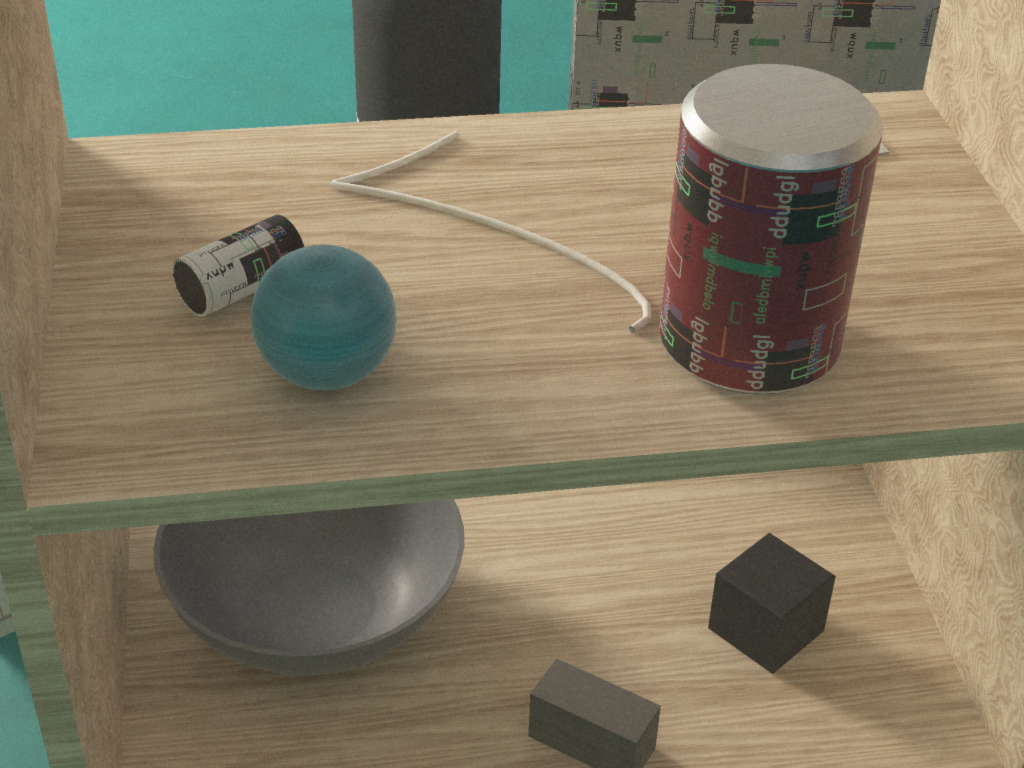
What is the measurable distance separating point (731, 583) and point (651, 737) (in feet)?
0.307

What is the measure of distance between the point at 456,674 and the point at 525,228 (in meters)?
0.248

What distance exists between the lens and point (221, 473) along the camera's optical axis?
0.602m

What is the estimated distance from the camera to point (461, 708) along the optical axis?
82.4 centimetres

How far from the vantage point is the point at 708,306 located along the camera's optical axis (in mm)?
622

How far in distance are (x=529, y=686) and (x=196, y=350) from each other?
281mm

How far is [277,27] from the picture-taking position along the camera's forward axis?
1.417 meters

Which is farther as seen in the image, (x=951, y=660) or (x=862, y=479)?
(x=862, y=479)

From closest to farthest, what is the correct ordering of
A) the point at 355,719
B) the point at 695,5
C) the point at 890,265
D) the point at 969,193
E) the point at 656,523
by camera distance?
the point at 890,265
the point at 969,193
the point at 355,719
the point at 695,5
the point at 656,523

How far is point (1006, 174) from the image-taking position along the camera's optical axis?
2.456 ft

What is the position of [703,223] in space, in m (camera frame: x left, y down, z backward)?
(-0.071, -0.059, -0.603)

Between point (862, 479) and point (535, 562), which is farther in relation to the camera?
point (862, 479)

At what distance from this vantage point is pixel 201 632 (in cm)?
79.2

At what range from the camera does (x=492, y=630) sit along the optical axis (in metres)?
0.865

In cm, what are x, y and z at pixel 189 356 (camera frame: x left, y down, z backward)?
(12.9, -1.1, -65.5)

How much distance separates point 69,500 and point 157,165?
0.227 meters

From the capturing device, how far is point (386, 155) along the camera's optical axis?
0.776 metres
